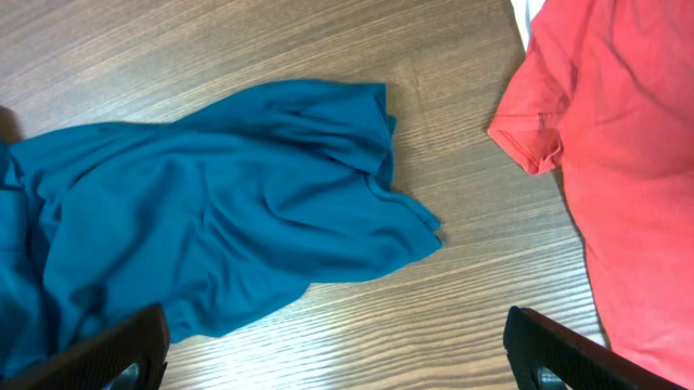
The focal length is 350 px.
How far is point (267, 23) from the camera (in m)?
0.358
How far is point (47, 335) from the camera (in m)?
0.411
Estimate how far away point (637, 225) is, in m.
0.334
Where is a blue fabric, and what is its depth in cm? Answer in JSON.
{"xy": [228, 206], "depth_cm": 37.9}
